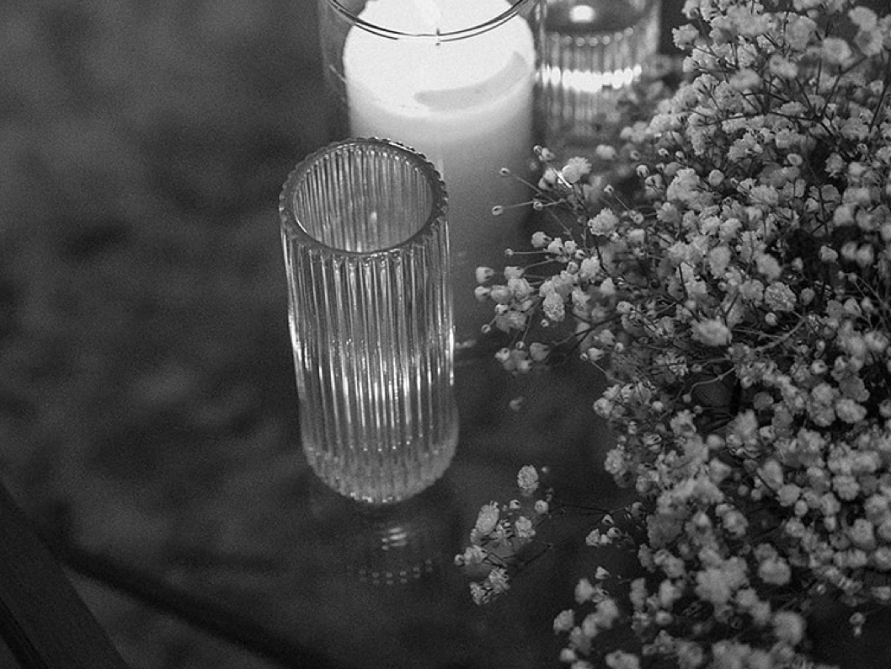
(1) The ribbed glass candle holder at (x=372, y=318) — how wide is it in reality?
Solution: 0.06 m
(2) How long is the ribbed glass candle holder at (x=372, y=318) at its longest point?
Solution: 0.14 m
